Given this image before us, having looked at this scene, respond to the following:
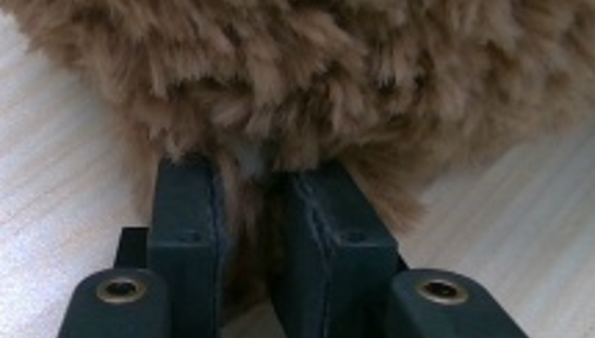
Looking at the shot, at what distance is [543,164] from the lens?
0.428 ft

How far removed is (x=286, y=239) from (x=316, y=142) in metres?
0.01

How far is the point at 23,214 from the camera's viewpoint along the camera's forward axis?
0.11 metres

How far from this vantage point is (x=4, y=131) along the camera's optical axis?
0.393ft

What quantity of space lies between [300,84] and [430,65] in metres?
0.02

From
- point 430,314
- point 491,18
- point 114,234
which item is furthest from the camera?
point 114,234

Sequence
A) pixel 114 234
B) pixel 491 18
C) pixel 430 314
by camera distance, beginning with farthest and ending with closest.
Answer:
pixel 114 234 → pixel 491 18 → pixel 430 314

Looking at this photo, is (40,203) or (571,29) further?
(40,203)

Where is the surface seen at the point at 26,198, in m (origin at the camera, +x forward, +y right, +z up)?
(0.112, -0.054, -0.006)

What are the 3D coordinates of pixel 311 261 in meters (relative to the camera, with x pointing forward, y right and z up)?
(0.079, 0.001, -0.012)

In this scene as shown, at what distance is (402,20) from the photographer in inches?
3.06

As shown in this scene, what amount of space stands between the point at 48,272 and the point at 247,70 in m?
0.06

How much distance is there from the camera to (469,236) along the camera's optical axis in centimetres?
12.0

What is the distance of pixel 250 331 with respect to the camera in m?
0.09

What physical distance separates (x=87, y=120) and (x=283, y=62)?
0.06m

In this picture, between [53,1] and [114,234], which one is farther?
[114,234]

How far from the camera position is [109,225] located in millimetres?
111

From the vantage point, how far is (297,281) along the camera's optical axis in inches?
3.30

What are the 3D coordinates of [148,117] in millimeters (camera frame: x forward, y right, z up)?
(83, -21, 7)

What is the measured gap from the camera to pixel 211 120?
8.3cm

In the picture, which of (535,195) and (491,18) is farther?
(535,195)
